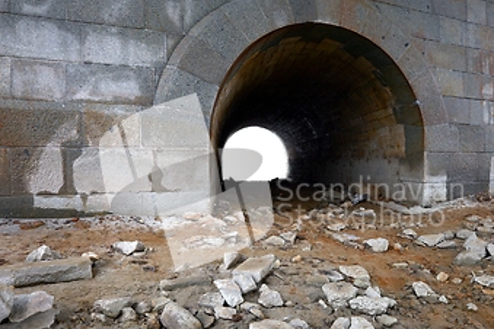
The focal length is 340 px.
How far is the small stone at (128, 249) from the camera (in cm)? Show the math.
Edge pixels: (112, 249), (145, 247)
Physical size ≈ 27.3 cm
Apparent size = sqrt((145 - 112)^2 + (249 - 247)^2) = 33 px
Distance from the camera = focal length * physical size / apparent size = 340 * 27.3 / 33 = 281.3 cm
